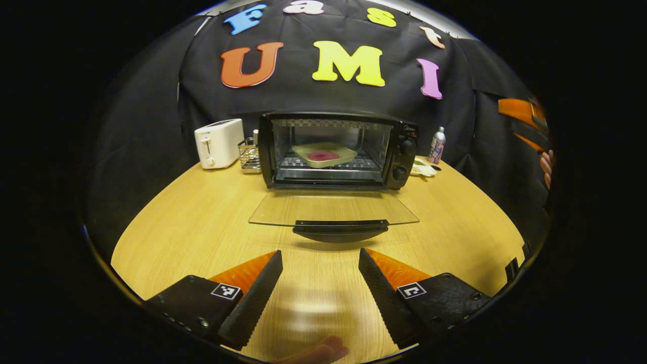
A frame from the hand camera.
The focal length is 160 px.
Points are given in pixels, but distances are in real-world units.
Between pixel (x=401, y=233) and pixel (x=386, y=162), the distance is 6.3 inches.
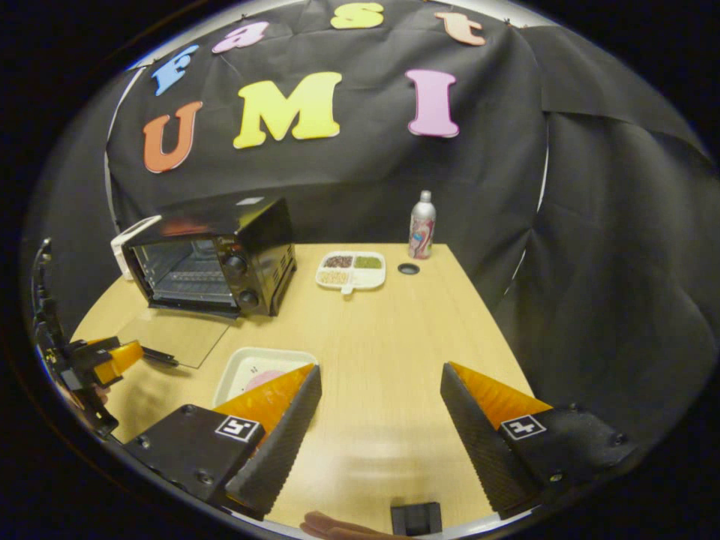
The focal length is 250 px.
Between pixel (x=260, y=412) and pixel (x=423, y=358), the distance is 12.1 inches.
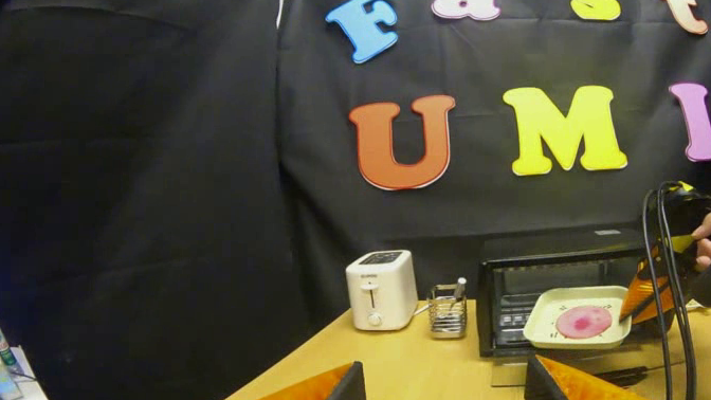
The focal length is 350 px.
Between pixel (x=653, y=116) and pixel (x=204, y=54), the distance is 48.6 inches.
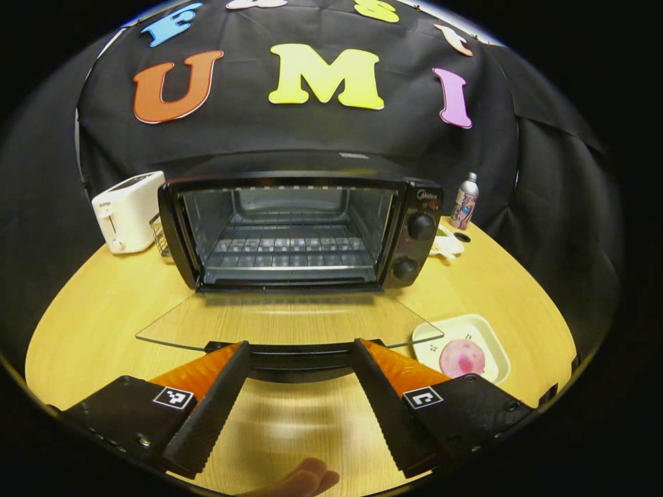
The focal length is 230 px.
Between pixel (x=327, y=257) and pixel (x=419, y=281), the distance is 6.4 inches.
